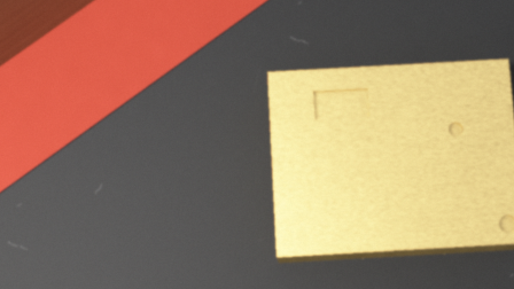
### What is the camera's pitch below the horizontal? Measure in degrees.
around 80 degrees

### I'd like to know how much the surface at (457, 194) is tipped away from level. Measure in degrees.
around 0 degrees

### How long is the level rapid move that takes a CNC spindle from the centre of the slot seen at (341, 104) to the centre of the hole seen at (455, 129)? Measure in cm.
around 10.2 cm

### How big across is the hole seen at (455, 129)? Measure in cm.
around 1.3 cm

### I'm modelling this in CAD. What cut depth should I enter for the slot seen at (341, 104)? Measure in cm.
around 0.5 cm

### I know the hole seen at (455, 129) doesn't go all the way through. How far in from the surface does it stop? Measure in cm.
around 0.6 cm

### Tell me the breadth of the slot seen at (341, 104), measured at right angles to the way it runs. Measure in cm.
around 2.5 cm

